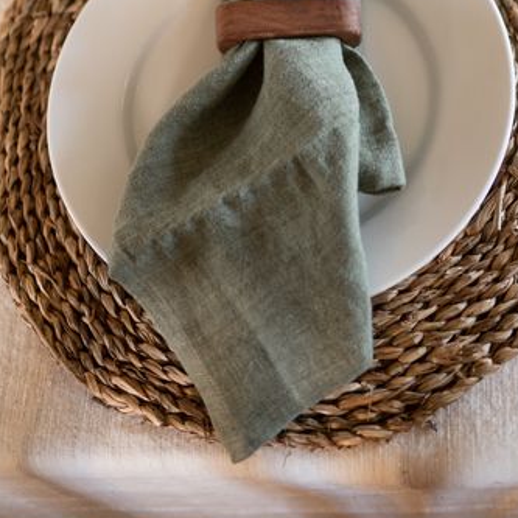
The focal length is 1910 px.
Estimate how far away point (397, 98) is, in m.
1.054
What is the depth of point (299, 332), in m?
0.965
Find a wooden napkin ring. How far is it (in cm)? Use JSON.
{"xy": [287, 19], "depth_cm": 103.7}
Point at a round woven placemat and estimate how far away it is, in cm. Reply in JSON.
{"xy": [406, 315], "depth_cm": 100.7}
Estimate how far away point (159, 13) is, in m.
1.109
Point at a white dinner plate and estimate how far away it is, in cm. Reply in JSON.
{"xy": [402, 49], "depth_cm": 107.4}
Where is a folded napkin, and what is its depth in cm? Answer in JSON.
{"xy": [263, 198], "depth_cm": 98.4}
